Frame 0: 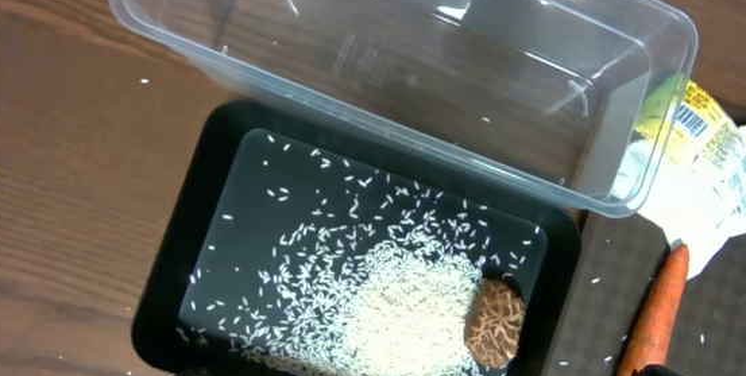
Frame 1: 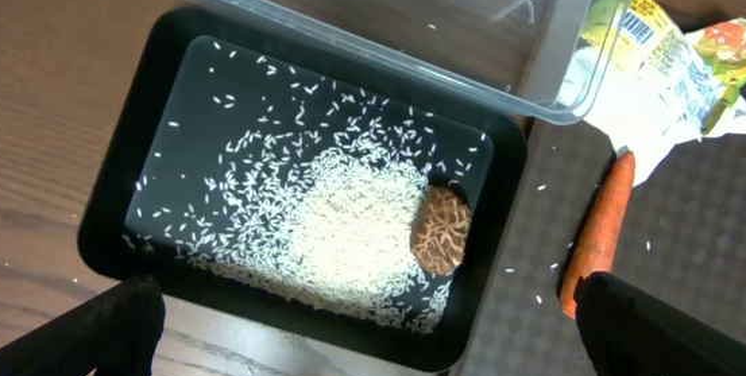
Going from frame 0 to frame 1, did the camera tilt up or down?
down
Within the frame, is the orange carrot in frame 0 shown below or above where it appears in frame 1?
below
